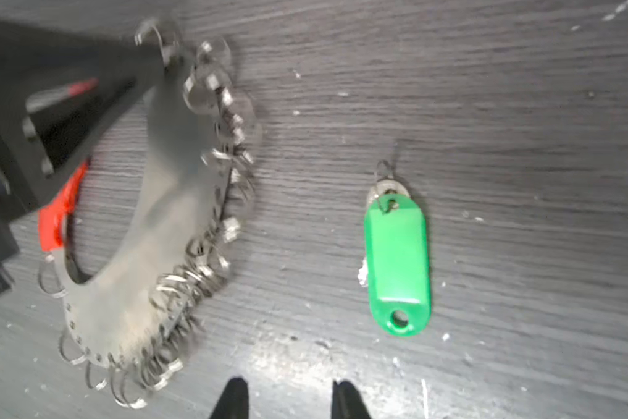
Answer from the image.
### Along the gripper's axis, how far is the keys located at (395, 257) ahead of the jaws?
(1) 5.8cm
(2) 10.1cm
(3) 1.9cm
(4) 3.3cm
(1)

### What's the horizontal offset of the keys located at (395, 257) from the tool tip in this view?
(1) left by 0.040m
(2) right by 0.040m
(2)

